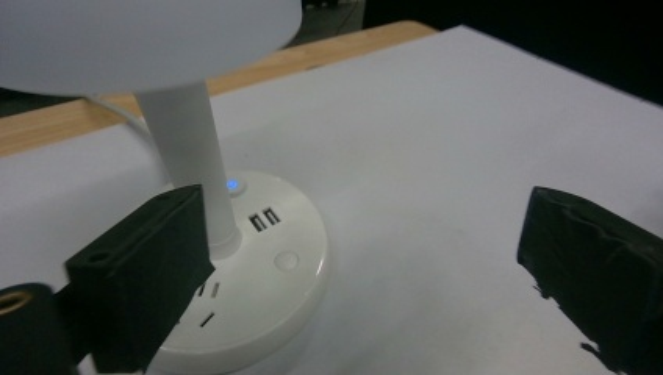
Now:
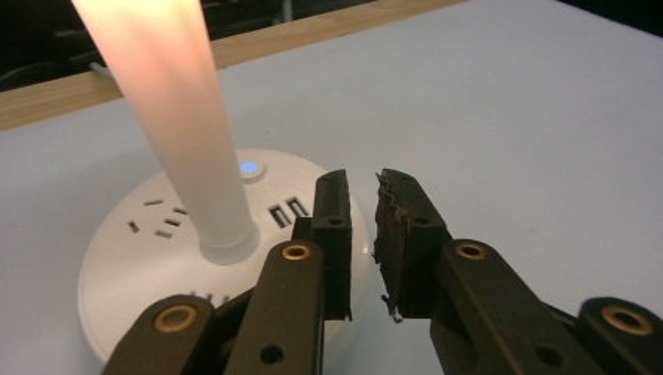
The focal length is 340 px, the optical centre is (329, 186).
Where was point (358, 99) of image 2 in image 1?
[324, 125]
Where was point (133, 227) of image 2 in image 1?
hidden
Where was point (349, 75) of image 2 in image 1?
[316, 105]
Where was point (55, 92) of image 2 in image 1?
[50, 119]
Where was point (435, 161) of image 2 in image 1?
[386, 178]
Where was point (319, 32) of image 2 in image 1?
[291, 64]
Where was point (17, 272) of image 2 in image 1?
[36, 274]
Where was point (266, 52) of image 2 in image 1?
[244, 83]
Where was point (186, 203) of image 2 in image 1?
hidden
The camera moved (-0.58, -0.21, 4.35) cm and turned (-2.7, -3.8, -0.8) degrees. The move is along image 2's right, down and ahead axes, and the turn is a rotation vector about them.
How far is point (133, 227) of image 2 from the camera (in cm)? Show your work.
In image 1: hidden, so can't triangulate
Estimated depth ~ 14.2 cm
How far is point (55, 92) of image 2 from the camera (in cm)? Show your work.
In image 1: (50, 119)
Lens distortion: small
Without the rotation = (50, 119) rotated by (2.7, 3.8, 0.8) degrees = (84, 102)
Parallax in x = 84 - 55 = 29 px
Pixels from centre = 84 - 329 = -245 px
Depth = (focal length * move right - pixels from centre * move ahead) / parallax = (340 * (-0.58) - (-245) * 4.35) / 29 = (-197.2 - (-1065.75)) / 29 = 868.55 / 29 = 29.9 cm
